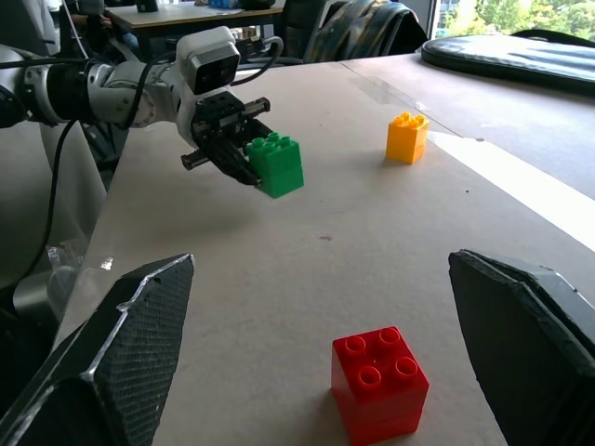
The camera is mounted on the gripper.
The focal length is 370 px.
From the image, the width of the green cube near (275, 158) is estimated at 0.037 metres.
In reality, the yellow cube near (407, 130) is 0.038 metres wide.
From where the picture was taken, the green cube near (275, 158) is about 0.284 metres away.
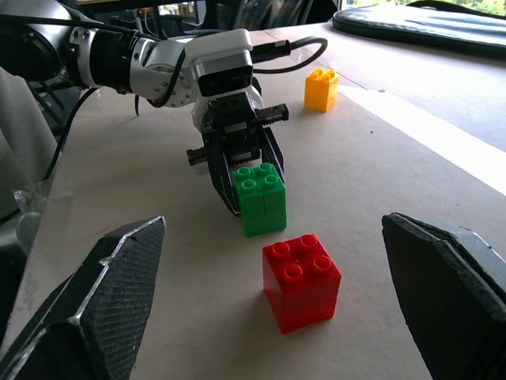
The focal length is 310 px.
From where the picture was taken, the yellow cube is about 0.370 metres away.
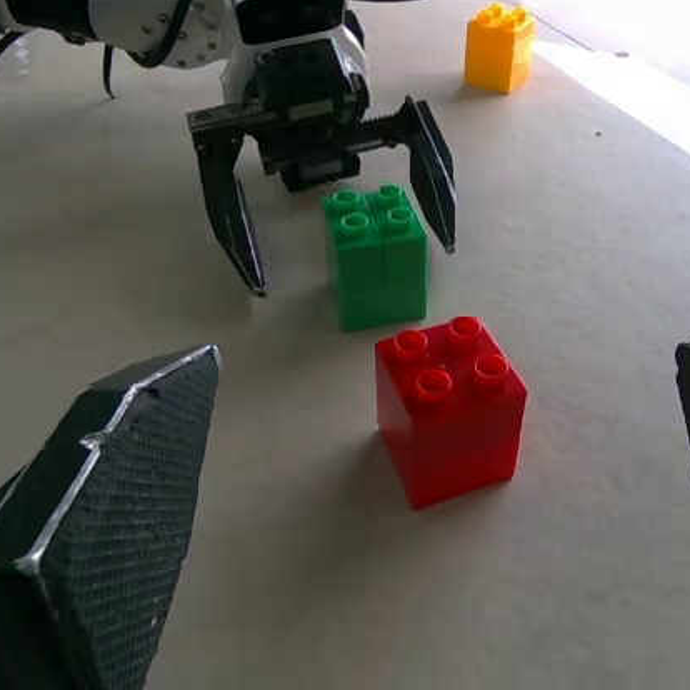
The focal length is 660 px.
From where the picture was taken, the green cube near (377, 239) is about 0.219 metres away.
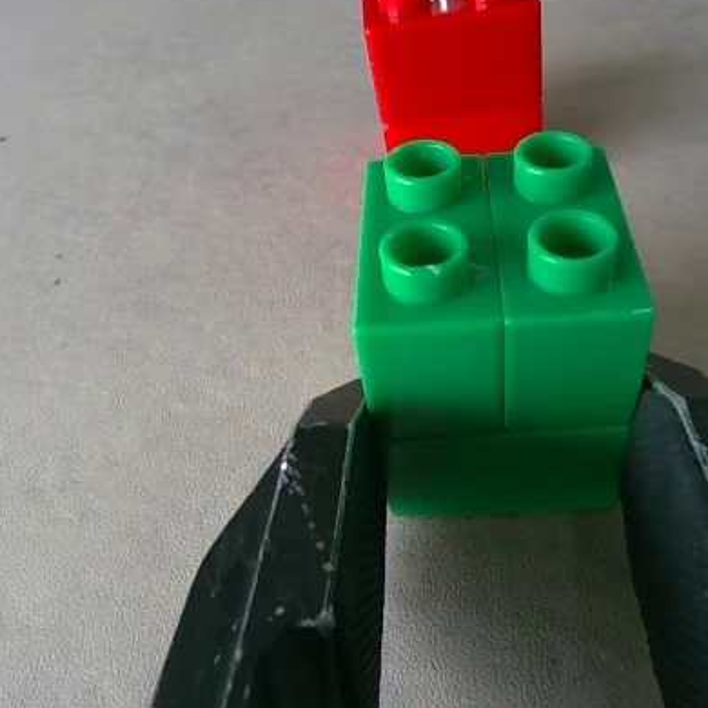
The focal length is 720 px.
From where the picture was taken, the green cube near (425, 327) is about 0.077 metres away.
